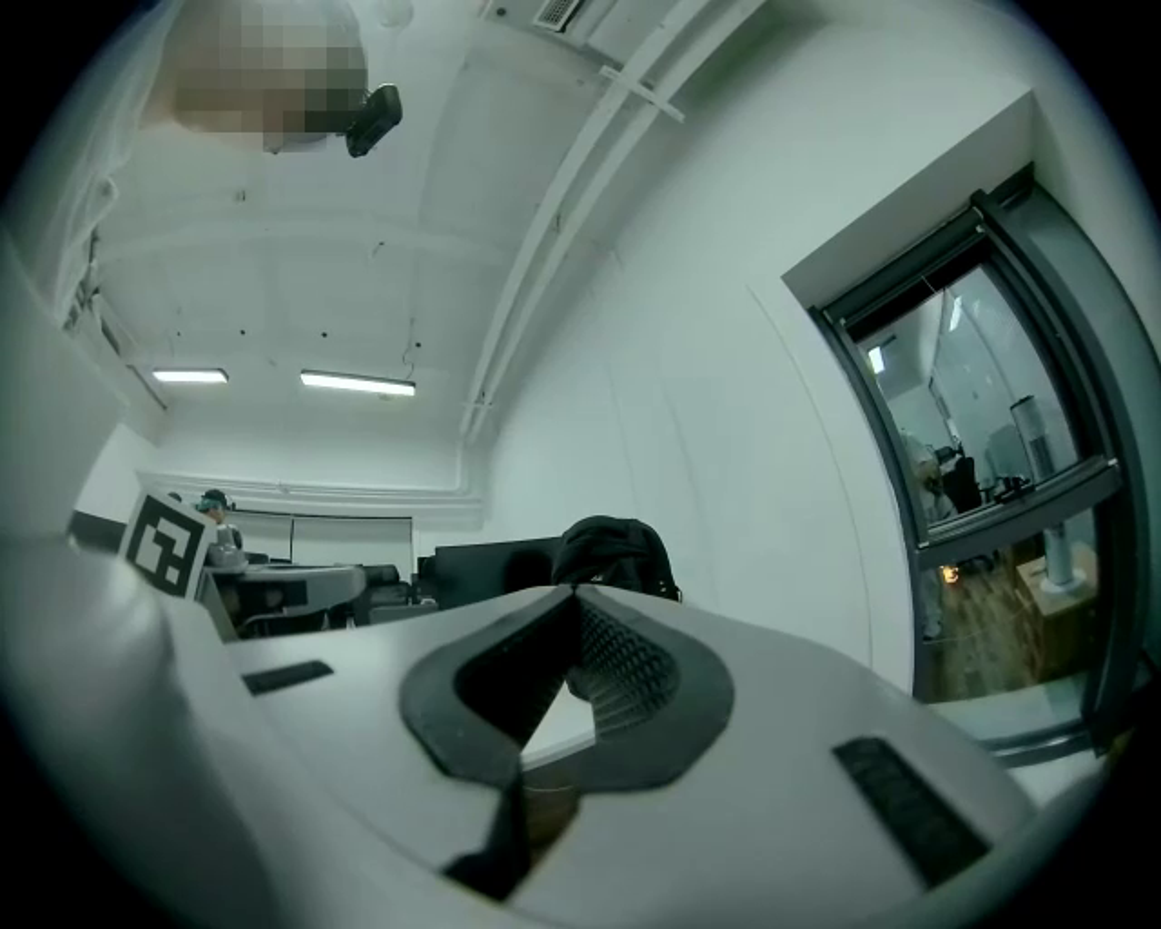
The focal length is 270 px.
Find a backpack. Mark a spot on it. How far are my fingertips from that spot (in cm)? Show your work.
Where the fingertips would meet: at (563, 587), depth ≈ 10.7 cm
Backpack: at (615, 547), depth ≈ 63.8 cm
Forward = object depth − fingertip depth = 63.8 − 10.7 = 53.1 cm
Right of the fingertips ≈ 9.1 cm
Down from the fingertips ≈ 16.1 cm
Straight-line distance = √(forward² + right² + down²) = √(53.1² + 9.1² + 16.1²) = 56.2 cm
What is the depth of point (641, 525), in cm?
66.6
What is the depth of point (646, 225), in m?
1.14
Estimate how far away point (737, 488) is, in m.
0.78
